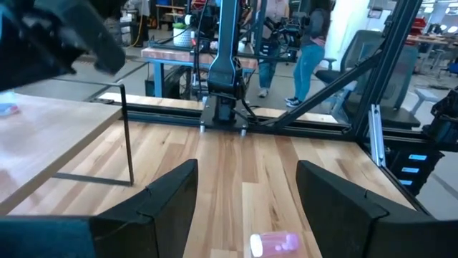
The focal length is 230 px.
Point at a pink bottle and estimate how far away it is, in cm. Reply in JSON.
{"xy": [275, 243], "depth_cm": 30.5}
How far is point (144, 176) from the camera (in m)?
0.419
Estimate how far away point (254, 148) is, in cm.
54.1
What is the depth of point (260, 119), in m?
0.649
